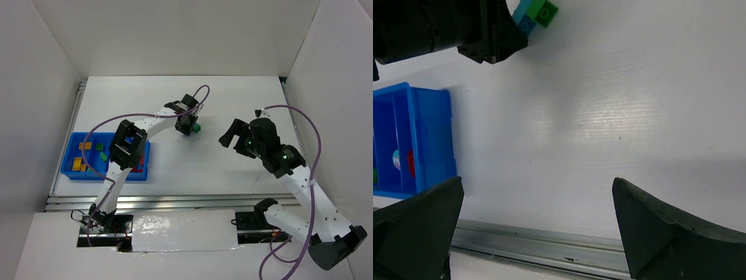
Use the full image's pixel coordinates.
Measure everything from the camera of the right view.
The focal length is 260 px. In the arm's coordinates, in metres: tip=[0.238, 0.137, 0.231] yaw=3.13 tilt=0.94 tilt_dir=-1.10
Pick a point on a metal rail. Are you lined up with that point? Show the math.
Metal rail: at (548, 249)
Where the gripper would land if lowered vertically: (635, 155)
Offset right in the image ≈ -0.136 m
Offset up in the image ≈ -0.160 m
Image right, in the arm's axes = (cos(yaw), sin(yaw)) = (cos(3.13), sin(3.13)) = (-1.000, 0.012)
Image up, in the arm's axes = (-sin(yaw), cos(yaw)) = (-0.012, -1.000)
Move = offset right × image right + offset up × image up = -0.136 × (-1.000, 0.012) + (-0.160) × (-0.012, -1.000) = (0.138, 0.158) m
Goal = tip + move = (0.238, 0.137) + (0.138, 0.158) = (0.376, 0.295) m
Length of the move = √(0.138² + 0.158²) = 0.210 m
Lined up (within 0.02 m)? 0.210 ≥ 0.02, so no
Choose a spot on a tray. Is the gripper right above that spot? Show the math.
Tray: at (430, 135)
Where the gripper would land if lowered vertically: (635, 155)
Offset right in the image ≈ -0.330 m
Offset up in the image ≈ 0.022 m
Image right, in the arm's axes = (cos(yaw), sin(yaw)) = (cos(3.13), sin(3.13)) = (-1.000, 0.012)
Image up, in the arm's axes = (-sin(yaw), cos(yaw)) = (-0.012, -1.000)
Move = offset right × image right + offset up × image up = -0.330 × (-1.000, 0.012) + 0.022 × (-0.012, -1.000) = (0.330, -0.026) m
Goal = tip + move = (0.238, 0.137) + (0.330, -0.026) = (0.568, 0.111) m
Length of the move = √(0.330² + (-0.026)²) = 0.331 m
Lined up (within 0.02 m)? 0.331 ≥ 0.02, so no
